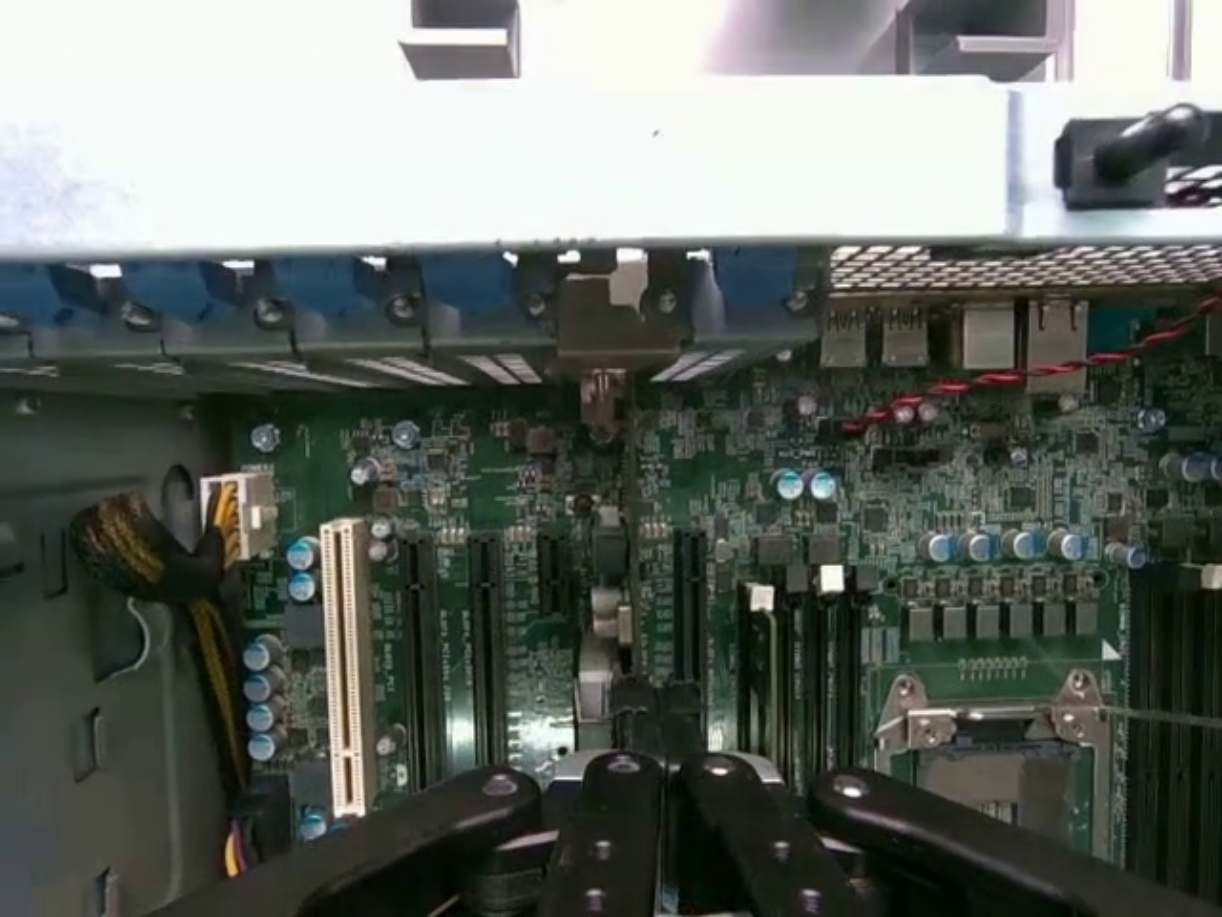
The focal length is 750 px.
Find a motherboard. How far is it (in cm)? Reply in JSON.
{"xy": [898, 597], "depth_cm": 23.4}
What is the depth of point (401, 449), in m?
0.226
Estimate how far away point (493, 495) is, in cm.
22.8
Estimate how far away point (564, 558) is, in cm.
22.3
